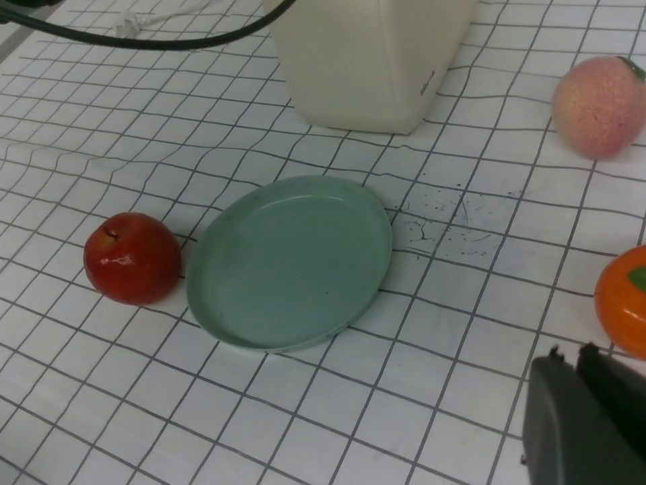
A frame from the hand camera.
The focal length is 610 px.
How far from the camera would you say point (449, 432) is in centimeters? 40.8cm
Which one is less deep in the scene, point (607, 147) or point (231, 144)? point (607, 147)
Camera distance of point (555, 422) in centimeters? 8.8cm
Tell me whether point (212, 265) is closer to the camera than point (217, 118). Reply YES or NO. YES
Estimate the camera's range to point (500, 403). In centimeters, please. 41.1cm
